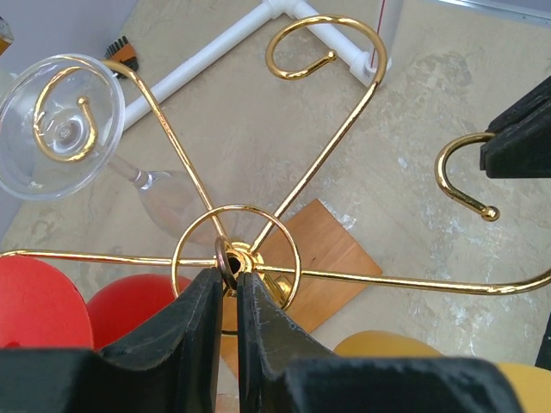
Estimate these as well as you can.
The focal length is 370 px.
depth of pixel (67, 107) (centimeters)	16.3
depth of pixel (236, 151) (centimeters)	52.2
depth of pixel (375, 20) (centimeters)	55.3
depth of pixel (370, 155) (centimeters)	50.0
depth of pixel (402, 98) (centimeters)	51.6
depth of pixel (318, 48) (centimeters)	55.0
